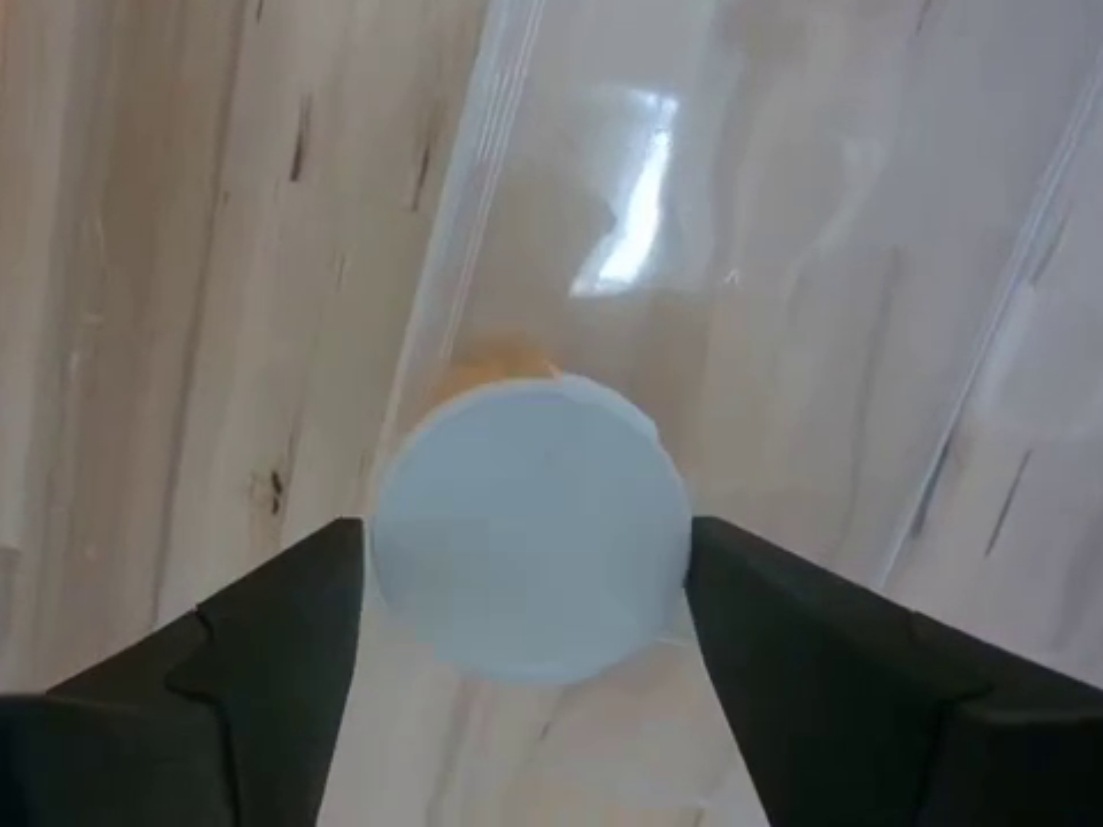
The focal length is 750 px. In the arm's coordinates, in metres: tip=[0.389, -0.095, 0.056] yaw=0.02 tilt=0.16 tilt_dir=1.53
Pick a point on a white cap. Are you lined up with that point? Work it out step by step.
White cap: pixel (531, 518)
Spot straight below the gripper: (528, 544)
Offset right in the picture ≈ -0.001 m
Offset up in the picture ≈ 0.006 m
Picture right, in the arm's axes = (cos(yaw), sin(yaw)) = (cos(0.02), sin(0.02)) = (1.000, 0.020)
Picture up, in the arm's axes = (-sin(yaw), cos(yaw)) = (-0.020, 1.000)
Move = offset right × picture right + offset up × picture up = -0.001 × (1.000, 0.020) + 0.006 × (-0.020, 1.000) = (-0.001, 0.006) m
Goal = tip + move = (0.389, -0.095) + (-0.001, 0.006) = (0.388, -0.089) m
Distance to move = √((-0.001)² + 0.006²) = 0.006 m
Lined up (within 0.02 m)? 0.006 < 0.02, so yes
